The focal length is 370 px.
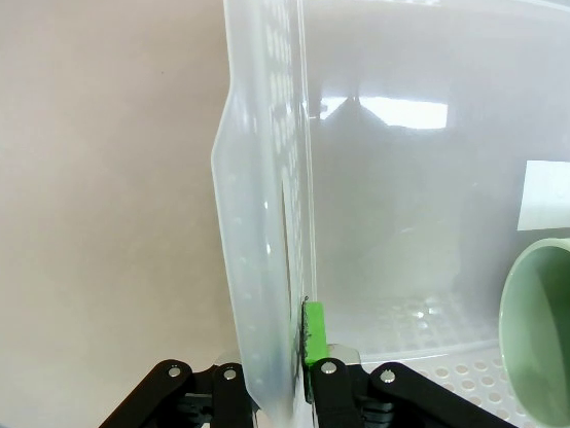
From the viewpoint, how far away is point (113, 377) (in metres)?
0.231

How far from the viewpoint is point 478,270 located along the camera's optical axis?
0.631ft

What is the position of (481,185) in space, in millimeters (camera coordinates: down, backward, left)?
(-15, -176, -102)

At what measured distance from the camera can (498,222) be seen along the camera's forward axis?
0.599 ft

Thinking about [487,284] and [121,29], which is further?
[487,284]

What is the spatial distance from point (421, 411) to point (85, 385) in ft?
0.854

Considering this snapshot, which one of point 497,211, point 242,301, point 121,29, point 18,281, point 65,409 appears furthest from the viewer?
point 65,409

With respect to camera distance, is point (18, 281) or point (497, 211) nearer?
point (497, 211)

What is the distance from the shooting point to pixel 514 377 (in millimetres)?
166

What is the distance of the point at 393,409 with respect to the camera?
9.1 cm

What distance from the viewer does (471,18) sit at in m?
0.147

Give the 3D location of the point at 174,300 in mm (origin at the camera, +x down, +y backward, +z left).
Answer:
(49, -201, 62)

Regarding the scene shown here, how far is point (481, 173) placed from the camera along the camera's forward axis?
17.3 centimetres

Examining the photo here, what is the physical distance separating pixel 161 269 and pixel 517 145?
20.2 cm

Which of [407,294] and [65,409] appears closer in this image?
[407,294]

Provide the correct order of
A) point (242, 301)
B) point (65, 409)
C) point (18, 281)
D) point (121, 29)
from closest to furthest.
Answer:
point (242, 301) < point (121, 29) < point (18, 281) < point (65, 409)

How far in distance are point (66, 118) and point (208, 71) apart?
0.276 feet

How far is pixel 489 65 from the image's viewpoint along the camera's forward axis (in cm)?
15.5

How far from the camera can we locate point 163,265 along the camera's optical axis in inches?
7.61

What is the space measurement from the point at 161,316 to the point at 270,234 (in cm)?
14.7

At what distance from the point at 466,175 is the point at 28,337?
0.322m

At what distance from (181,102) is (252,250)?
103 mm

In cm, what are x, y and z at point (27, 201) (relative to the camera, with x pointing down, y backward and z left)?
(-0.8, -19.1, 15.8)
